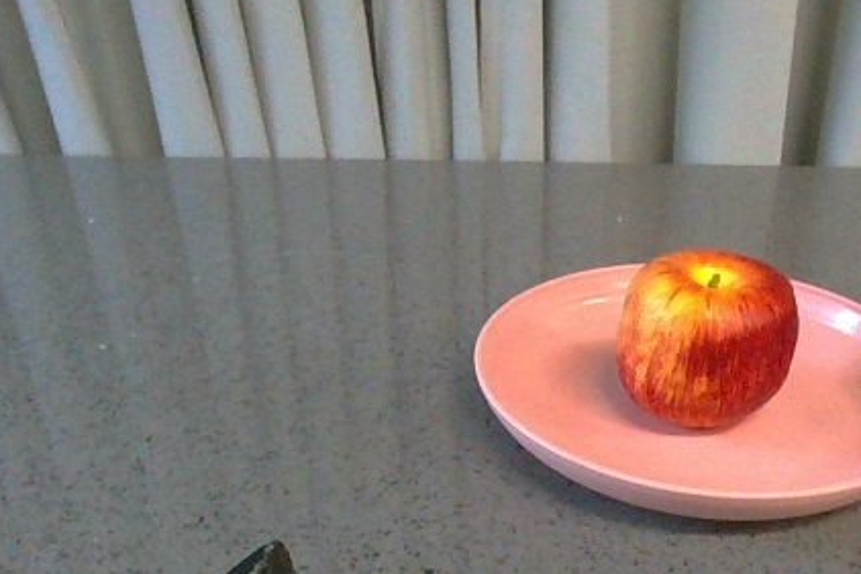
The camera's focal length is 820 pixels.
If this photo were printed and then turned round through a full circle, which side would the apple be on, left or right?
right
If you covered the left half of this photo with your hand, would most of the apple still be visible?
yes
